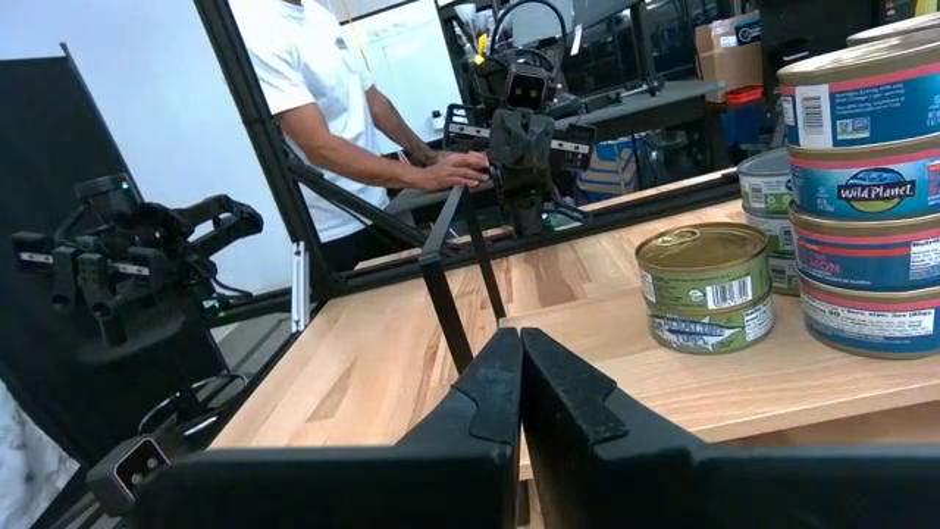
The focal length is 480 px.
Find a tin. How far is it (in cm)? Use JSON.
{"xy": [859, 182], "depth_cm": 24.9}
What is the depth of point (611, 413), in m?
0.067
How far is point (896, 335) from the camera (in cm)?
26.5
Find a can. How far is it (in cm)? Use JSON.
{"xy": [883, 325], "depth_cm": 26.6}
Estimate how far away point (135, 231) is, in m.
0.684
